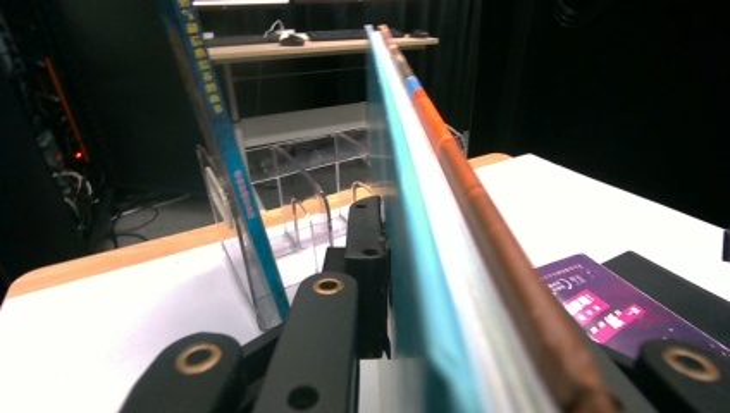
Query: What distance separates the spot at pixel (637,338) from the camera?
Result: Approx. 0.3m
Query: Find the depth of the spot at pixel (295,85).
Result: Approx. 2.0m
Query: Tell me by how much the spot at pixel (86,92) is farther from the camera than the spot at pixel (307,350).
Result: Approx. 1.6m
Query: Tell me how far into the scene the spot at pixel (200,264) sits, measured from the camera.
Result: Approx. 0.4m
Query: Which is farther from the spot the photo was taken from, the spot at pixel (334,66) or the spot at pixel (74,195)?
Result: The spot at pixel (334,66)
Query: what's the real distance the spot at pixel (637,338) to the spot at pixel (200,264)
Result: Approx. 0.4m
Query: Tell me how far it is between the spot at pixel (307,350) and the spot at pixel (74,195).
Result: Approx. 1.8m
